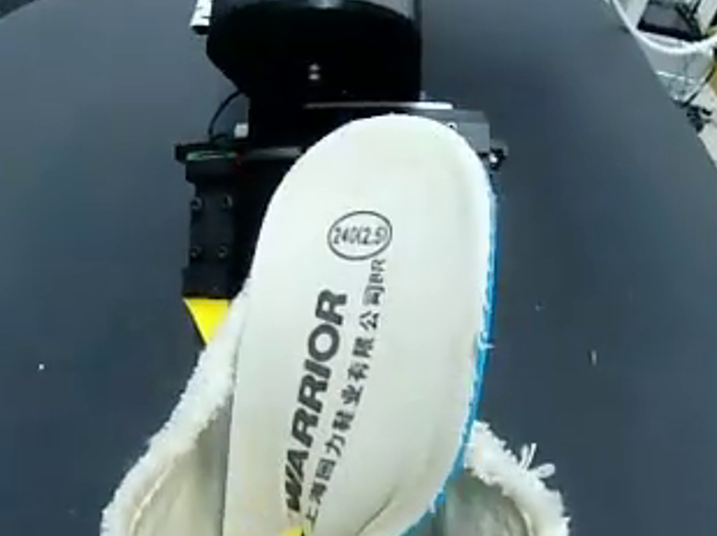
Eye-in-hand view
Q1. which is nearer, the spot at pixel (107, 24) or the spot at pixel (544, 121)
A1. the spot at pixel (544, 121)

Q2. What distance is the spot at pixel (474, 523) from the camera at? Give it in millimeters.
A2. around 90 millimeters

Q3. Is the spot at pixel (676, 425) at less than 310 millimeters from the camera? (Y/N)
A3. Y

Q4. What's nearer the camera in this picture, the spot at pixel (367, 467) or the spot at pixel (33, 263)?
A4. the spot at pixel (367, 467)

Q5. dist the spot at pixel (474, 523) to the spot at pixel (33, 263)? Give it in millimeters.
A5. around 258 millimeters

Q6. what depth is the spot at pixel (170, 221) at
Give it in millimeters.
A6. around 243 millimeters

Q7. How much distance lies between the spot at pixel (170, 221) and the spot at pixel (367, 467), point to point? Give it in millimeters.
A7. around 191 millimeters

